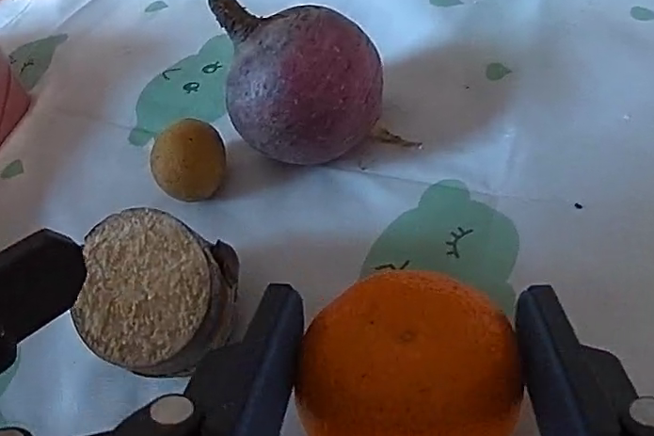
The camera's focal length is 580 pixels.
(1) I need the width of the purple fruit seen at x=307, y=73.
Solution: 46 millimeters
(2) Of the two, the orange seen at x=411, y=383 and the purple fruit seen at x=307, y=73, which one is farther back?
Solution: The purple fruit
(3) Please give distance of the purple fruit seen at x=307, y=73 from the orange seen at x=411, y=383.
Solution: 92 millimeters
